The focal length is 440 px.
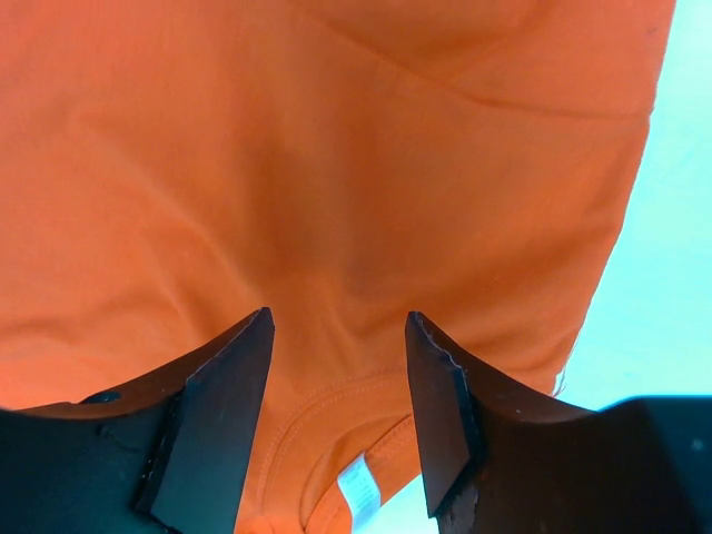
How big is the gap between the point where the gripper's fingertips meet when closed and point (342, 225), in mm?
42

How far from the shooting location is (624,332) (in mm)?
177

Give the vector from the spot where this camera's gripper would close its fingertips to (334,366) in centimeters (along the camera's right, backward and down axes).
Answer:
(-0.4, -5.2, 2.6)

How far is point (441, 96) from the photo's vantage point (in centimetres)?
14.6

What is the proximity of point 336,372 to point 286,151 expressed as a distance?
101 millimetres

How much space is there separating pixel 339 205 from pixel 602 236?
0.324 feet

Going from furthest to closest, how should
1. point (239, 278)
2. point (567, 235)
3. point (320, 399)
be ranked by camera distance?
point (320, 399), point (239, 278), point (567, 235)

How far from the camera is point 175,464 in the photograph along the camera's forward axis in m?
0.070

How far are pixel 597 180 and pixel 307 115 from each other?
10.5 cm

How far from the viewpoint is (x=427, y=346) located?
4.39 inches

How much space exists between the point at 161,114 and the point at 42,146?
0.055 metres

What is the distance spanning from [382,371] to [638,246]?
11.4 cm

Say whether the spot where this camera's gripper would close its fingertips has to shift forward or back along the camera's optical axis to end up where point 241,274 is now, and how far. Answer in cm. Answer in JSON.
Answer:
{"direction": "forward", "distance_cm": 3.8}

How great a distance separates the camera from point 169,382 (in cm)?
8.5

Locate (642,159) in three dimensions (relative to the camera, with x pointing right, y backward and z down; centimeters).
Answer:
(9.8, -14.7, -3.9)

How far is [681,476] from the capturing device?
0.031 metres

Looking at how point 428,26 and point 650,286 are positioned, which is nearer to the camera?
point 428,26

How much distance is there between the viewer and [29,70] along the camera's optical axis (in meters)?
0.161

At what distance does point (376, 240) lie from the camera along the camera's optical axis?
172mm

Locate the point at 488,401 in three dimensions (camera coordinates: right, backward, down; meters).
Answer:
(0.023, -0.075, 0.022)

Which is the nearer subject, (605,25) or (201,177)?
(605,25)

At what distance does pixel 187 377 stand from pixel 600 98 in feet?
0.485

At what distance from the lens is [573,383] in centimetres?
19.1

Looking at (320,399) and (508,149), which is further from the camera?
(320,399)

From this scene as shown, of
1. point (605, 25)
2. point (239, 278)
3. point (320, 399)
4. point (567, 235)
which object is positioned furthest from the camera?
point (320, 399)

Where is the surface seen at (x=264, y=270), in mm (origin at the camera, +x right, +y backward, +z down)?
(-39, -184, -1)

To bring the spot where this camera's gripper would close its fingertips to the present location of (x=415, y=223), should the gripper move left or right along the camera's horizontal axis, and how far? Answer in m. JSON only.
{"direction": "right", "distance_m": 0.029}
